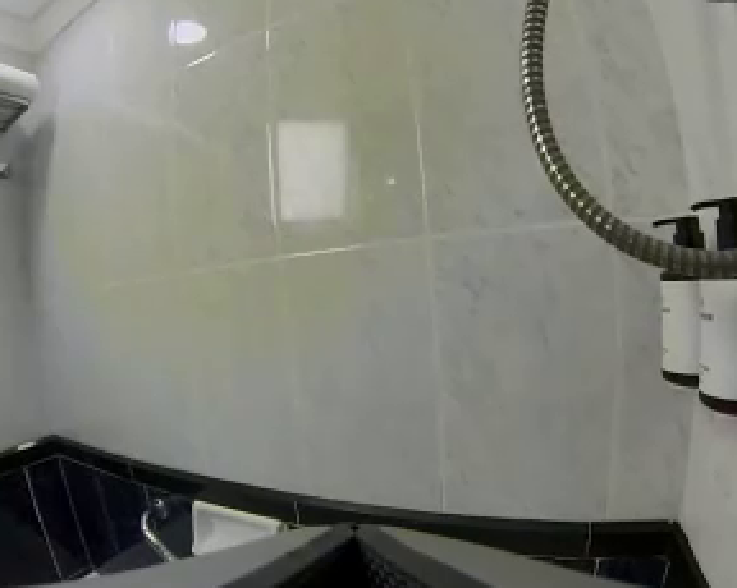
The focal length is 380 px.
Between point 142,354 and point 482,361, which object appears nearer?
point 482,361

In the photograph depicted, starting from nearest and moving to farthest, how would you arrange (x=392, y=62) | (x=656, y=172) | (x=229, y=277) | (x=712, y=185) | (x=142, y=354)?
1. (x=712, y=185)
2. (x=656, y=172)
3. (x=392, y=62)
4. (x=229, y=277)
5. (x=142, y=354)

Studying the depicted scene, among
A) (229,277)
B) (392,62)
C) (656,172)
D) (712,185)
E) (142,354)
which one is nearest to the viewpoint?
(712,185)

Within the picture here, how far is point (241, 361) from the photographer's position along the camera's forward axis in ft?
2.06

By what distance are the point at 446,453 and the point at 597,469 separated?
0.21 metres

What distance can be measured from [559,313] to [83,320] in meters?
0.99

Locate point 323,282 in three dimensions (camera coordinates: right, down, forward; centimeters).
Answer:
(-6.6, -1.7, 56.7)

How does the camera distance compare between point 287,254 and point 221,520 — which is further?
point 221,520

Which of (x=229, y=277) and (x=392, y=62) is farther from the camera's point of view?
(x=229, y=277)

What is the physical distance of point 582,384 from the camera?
444mm

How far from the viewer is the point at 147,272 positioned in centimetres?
70.8

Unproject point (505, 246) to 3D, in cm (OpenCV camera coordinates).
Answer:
(17.3, -6.1, 47.5)

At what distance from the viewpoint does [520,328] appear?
47.1cm

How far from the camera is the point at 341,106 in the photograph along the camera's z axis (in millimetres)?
547

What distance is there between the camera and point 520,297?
0.47 meters

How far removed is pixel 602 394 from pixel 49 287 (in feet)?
4.07

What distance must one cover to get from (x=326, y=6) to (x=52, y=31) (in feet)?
3.18

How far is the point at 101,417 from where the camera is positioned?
2.648 ft

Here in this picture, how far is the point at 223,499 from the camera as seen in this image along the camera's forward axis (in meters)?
0.66

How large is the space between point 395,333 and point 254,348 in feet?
0.80

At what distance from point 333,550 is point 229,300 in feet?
1.95

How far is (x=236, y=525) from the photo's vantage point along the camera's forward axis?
0.64 metres

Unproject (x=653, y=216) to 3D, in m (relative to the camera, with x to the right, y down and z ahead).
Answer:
(0.345, -0.100, 0.408)
